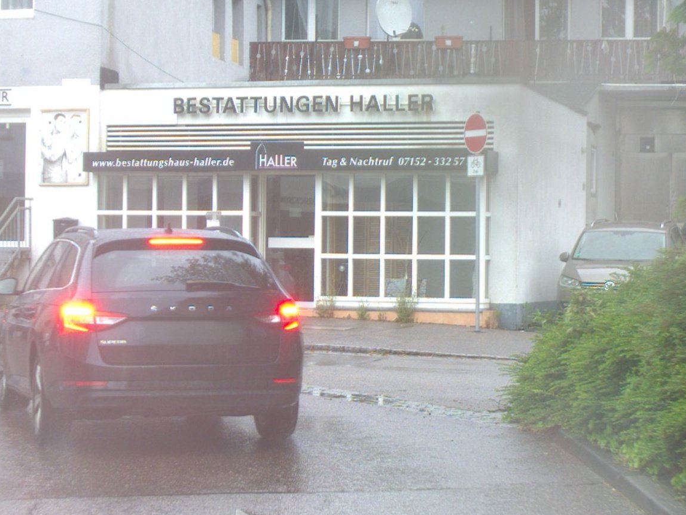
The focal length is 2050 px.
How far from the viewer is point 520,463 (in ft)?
42.0

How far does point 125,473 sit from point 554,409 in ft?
11.2

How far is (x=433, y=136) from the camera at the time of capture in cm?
3256

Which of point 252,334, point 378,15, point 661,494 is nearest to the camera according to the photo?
point 661,494

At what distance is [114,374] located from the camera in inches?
506

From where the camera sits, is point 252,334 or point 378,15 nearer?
point 252,334

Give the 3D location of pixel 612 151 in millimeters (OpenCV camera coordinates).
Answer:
(5347, -2085, 40663)

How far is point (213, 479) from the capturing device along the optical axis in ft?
41.8

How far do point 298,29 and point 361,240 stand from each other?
7.17 metres

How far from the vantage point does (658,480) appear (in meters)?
11.2

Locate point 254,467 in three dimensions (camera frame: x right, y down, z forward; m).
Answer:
(-0.56, 1.31, 12.84)

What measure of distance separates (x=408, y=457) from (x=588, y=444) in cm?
117

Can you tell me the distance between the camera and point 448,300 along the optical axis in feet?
104

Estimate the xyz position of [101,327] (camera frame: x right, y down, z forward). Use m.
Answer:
(-1.53, 0.44, 12.95)

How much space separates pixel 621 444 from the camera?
12.4m

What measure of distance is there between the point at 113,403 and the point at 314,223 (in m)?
25.1

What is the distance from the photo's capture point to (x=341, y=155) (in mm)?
31942

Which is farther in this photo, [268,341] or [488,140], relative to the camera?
[488,140]

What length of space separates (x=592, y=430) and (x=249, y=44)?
2845 cm

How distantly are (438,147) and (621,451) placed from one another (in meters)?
20.2

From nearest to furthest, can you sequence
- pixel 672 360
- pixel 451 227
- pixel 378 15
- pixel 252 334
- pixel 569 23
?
pixel 672 360 < pixel 252 334 < pixel 451 227 < pixel 378 15 < pixel 569 23

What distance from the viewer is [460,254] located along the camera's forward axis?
31.7 m
